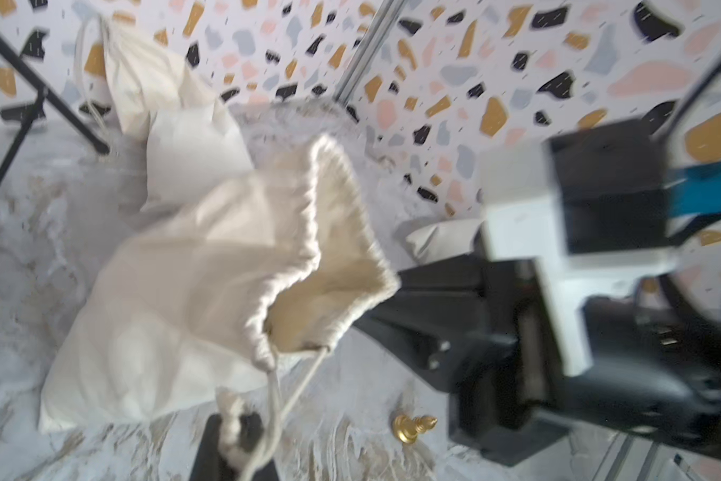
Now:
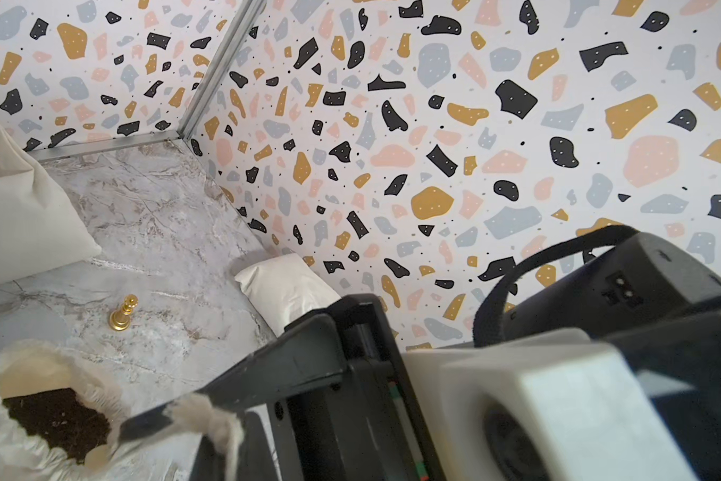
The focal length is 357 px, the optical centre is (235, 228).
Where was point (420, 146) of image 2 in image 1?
[706, 54]
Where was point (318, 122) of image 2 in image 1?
[522, 54]
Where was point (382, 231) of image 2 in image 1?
hidden
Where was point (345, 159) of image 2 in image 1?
[564, 95]
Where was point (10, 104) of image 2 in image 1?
[191, 58]
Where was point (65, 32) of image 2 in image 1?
out of view
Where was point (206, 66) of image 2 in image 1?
[371, 17]
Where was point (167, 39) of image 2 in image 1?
out of view
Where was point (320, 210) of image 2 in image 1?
hidden
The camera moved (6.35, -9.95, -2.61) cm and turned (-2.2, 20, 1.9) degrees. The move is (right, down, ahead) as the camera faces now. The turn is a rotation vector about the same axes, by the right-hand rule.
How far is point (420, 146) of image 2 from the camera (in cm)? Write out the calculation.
In image 1: (706, 54)
Lens distortion: small, but non-square pixels can throw off triangulation
Estimated depth: about 62.2 cm
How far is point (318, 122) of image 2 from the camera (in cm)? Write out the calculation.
In image 1: (522, 54)
Lens distortion: small, but non-square pixels can throw off triangulation
Estimated depth: about 71.1 cm
